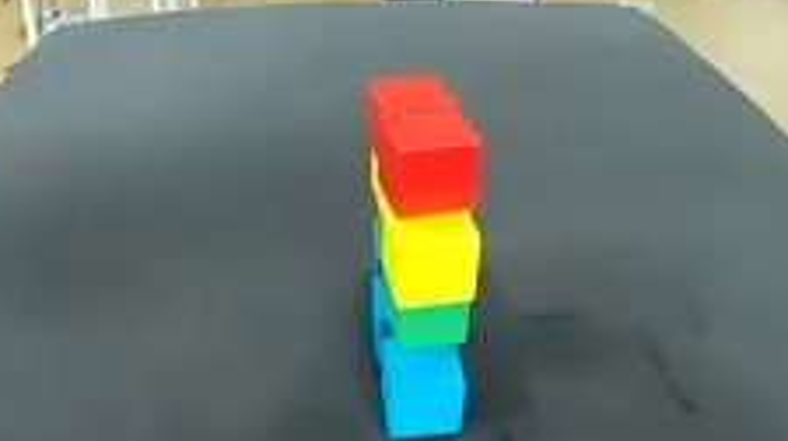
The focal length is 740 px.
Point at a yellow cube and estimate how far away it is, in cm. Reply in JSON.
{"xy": [429, 253], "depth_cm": 26.6}
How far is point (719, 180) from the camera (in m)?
0.495
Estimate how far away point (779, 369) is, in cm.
34.2
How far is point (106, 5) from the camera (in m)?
2.651
